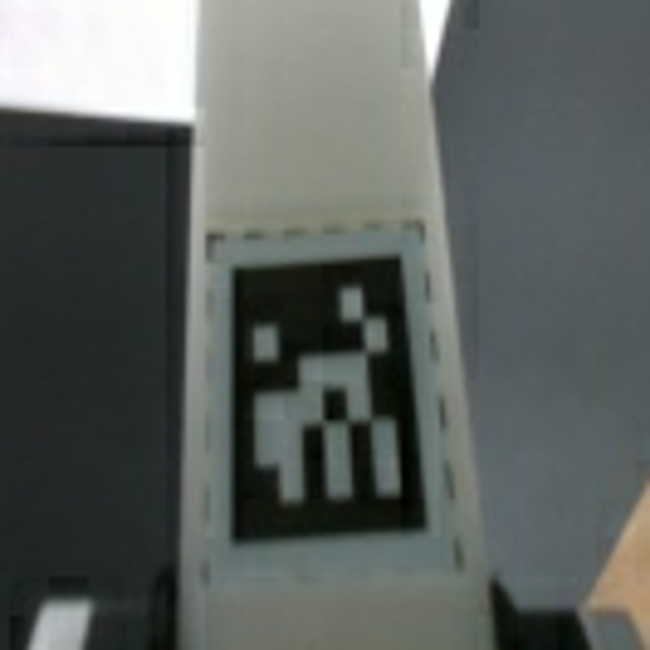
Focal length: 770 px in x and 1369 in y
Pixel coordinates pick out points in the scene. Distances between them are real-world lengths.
Can you estimate how far point x=584, y=36 is from point x=163, y=163? A rough figure will do.
roughly 128 millimeters
Estimate depth: point x=144, y=515. A rough figure will do.
roughly 316 millimeters
When you look at this picture and think about how far things are from the camera, which would you say is nearer, point x=56, y=173 or point x=559, y=505?
point x=56, y=173
Point x=584, y=36 closer than 100 millimeters to the lens? Write 1 for yes and 0 for no.
0
Guess how far point x=642, y=158 is from the lens. A rough figure will do.
roughly 260 millimeters
Find the depth of point x=481, y=36. A rough figure will do.
roughly 227 millimeters
How far is point x=163, y=163 from where the picture was taken? A rough figure will do.
roughly 233 millimeters
